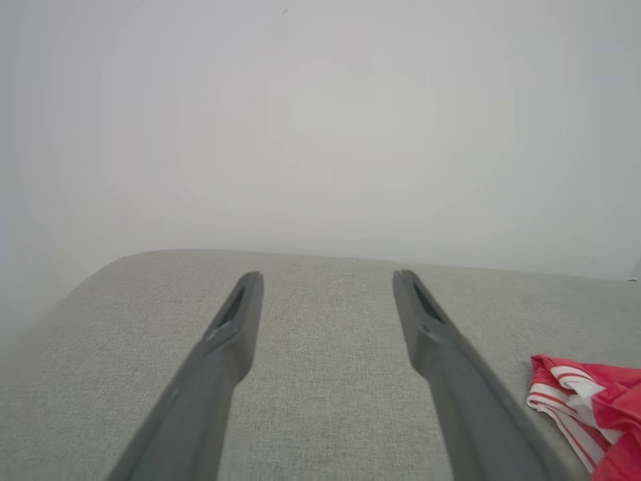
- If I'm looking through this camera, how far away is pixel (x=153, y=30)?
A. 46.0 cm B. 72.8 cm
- A
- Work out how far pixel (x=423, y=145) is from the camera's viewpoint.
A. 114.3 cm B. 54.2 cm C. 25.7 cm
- B
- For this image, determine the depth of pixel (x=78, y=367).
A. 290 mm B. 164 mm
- A
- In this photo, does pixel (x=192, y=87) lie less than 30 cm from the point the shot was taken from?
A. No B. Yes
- A
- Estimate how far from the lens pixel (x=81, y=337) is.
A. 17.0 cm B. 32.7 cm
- B
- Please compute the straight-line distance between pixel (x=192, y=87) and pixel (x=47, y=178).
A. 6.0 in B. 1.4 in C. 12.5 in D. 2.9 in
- C
